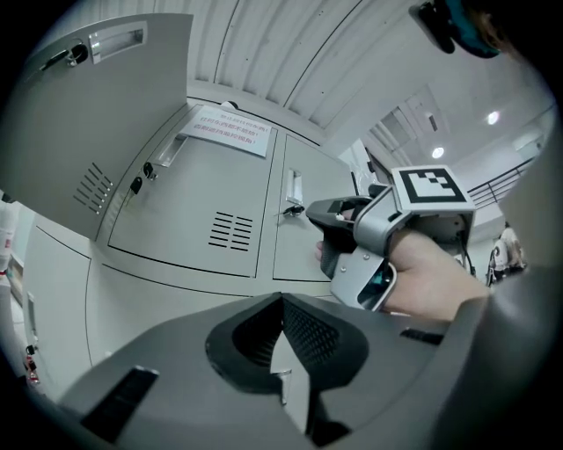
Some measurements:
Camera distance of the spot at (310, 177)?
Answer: ~35.5 centimetres.
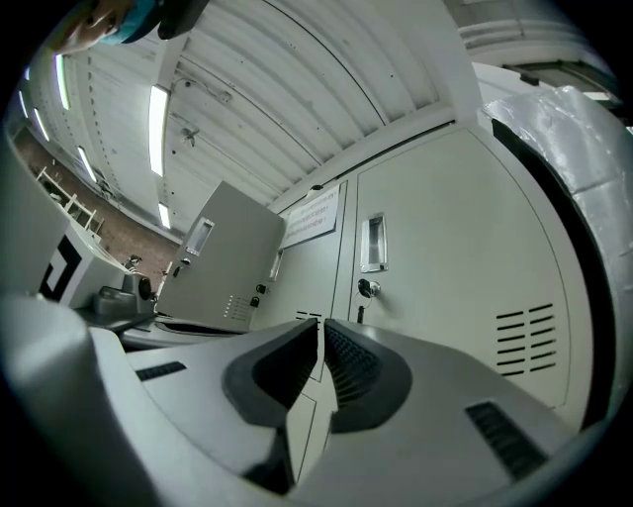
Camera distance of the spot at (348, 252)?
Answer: ~25.9 centimetres.
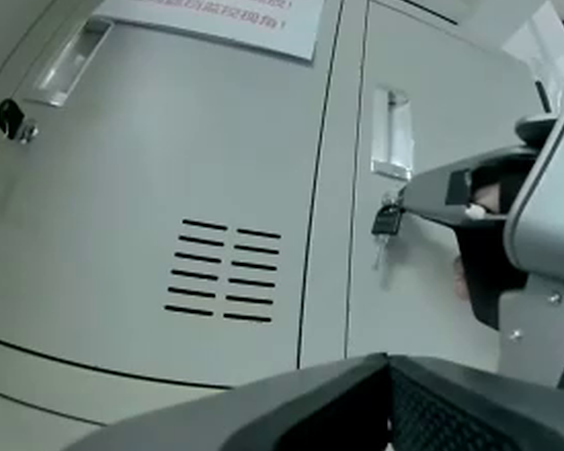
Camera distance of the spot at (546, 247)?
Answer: ~7.6 centimetres.
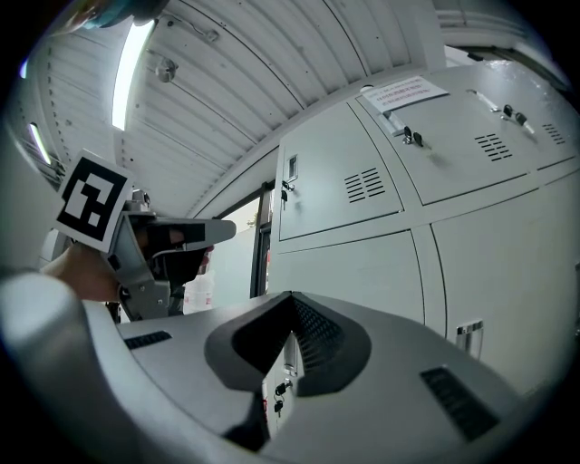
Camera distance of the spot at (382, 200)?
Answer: ~21.0 centimetres.
